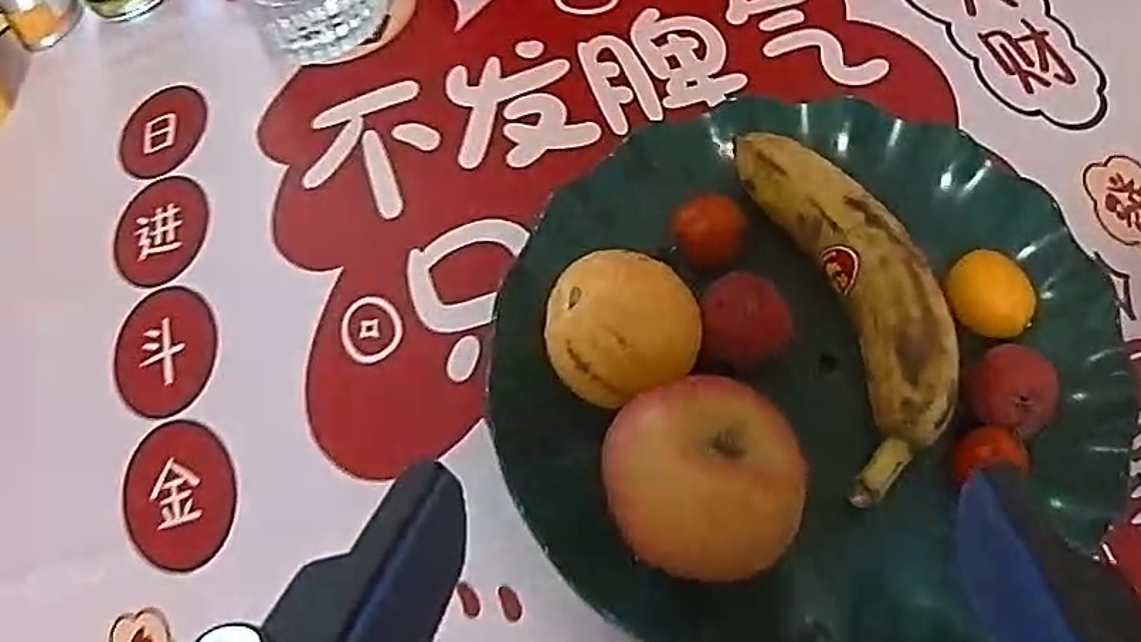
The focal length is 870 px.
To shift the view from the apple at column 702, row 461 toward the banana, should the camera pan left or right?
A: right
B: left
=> A
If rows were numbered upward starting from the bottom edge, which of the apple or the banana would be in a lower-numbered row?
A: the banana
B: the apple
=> B
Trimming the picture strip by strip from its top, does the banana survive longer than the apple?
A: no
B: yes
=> A
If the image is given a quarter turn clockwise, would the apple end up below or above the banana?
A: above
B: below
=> A
